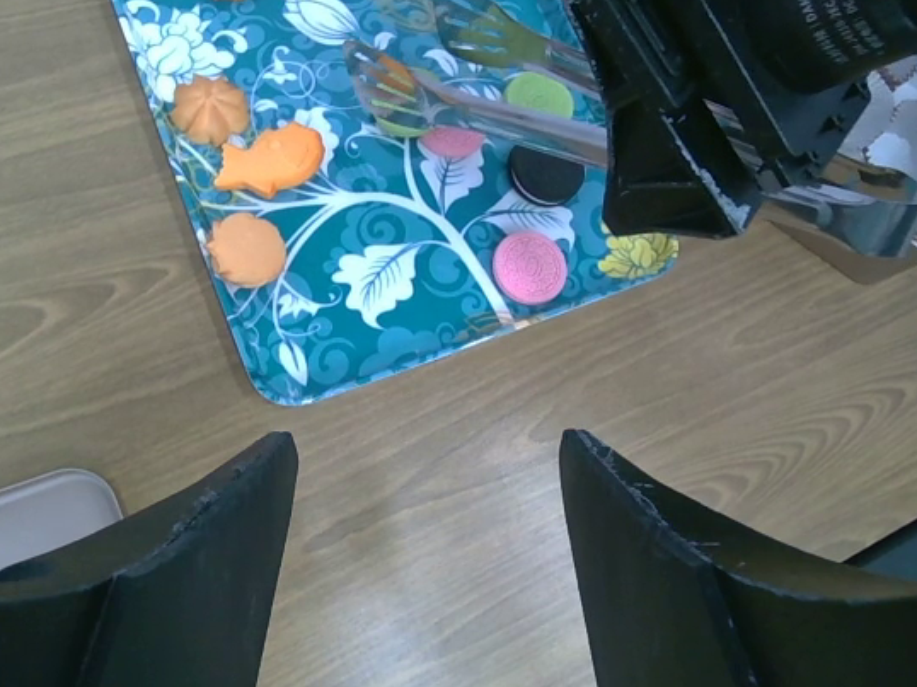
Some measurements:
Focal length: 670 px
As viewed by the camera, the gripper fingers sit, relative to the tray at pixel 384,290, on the right.
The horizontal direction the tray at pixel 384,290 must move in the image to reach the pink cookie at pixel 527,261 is right.
